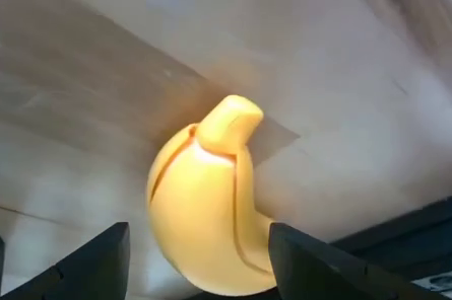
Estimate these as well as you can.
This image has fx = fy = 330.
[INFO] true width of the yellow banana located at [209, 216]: 3.3 centimeters
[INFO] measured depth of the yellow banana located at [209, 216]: 9.8 centimeters
